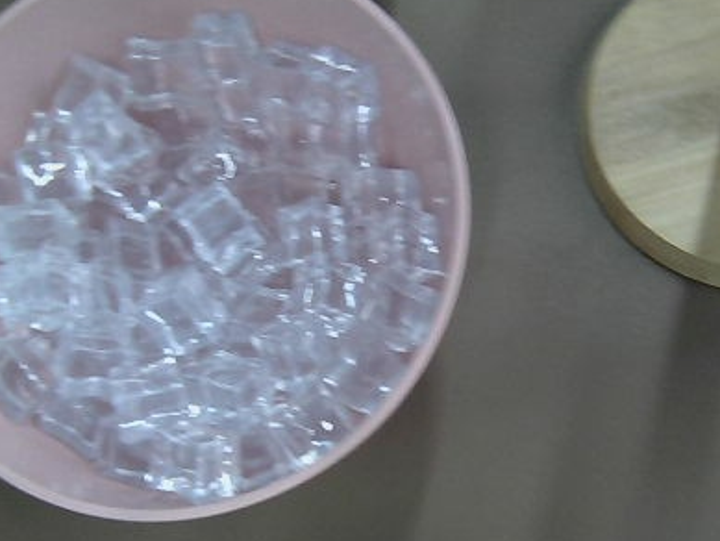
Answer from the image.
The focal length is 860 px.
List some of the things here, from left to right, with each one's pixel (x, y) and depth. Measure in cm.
1. clear plastic ice cube: [49, 163]; 33.5 cm
2. clear plastic ice cube: [78, 417]; 32.2 cm
3. clear plastic ice cube: [82, 78]; 33.5 cm
4. clear plastic ice cube: [117, 149]; 33.7 cm
5. clear plastic ice cube: [160, 71]; 33.7 cm
6. clear plastic ice cube: [221, 232]; 33.3 cm
7. clear plastic ice cube: [226, 41]; 33.0 cm

